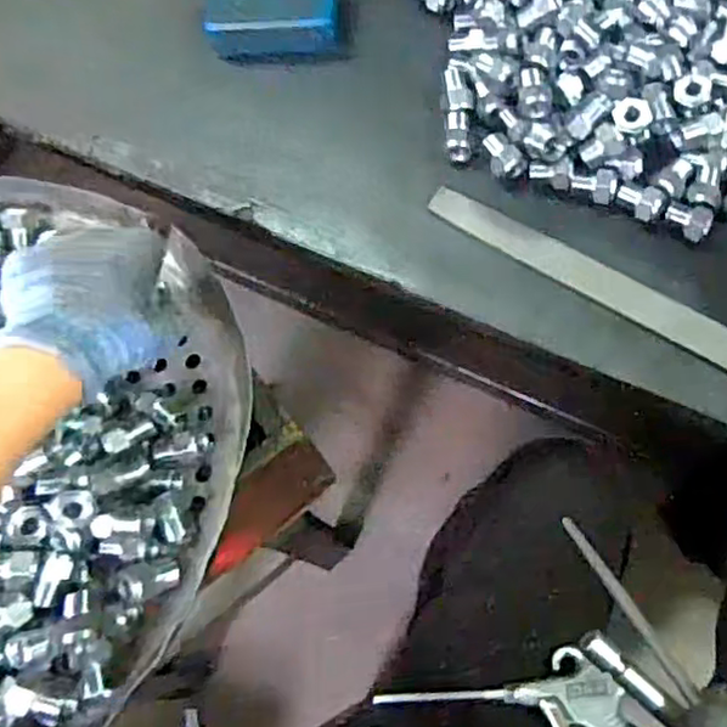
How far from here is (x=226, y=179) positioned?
54.6 centimetres

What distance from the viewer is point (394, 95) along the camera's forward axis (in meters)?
0.532

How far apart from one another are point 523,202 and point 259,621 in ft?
2.154

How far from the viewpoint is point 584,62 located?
48.8cm

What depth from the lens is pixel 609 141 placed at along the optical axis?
0.460m

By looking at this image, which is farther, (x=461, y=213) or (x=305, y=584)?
(x=305, y=584)

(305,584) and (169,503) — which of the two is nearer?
(169,503)

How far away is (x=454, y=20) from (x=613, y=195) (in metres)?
0.183

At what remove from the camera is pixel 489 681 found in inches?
20.74

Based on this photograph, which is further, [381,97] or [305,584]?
[305,584]

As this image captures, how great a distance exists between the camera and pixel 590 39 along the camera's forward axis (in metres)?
0.474

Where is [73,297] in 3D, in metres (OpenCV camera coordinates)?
(-0.150, -0.039, 0.455)

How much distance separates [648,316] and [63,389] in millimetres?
330

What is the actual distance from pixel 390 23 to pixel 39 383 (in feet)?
1.114

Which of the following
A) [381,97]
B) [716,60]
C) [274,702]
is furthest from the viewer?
[274,702]

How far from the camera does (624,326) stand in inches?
18.36

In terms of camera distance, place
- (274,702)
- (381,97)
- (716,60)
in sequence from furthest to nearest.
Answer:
1. (274,702)
2. (381,97)
3. (716,60)

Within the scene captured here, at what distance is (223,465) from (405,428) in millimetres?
596

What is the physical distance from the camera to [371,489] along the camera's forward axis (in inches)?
40.76

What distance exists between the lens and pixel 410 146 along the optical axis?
1.692 feet

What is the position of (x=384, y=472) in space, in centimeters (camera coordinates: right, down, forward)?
(4.0, 14.0, 104.4)

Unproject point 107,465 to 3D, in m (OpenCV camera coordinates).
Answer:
(-0.144, 0.058, 0.502)

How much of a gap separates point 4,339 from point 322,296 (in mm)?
621
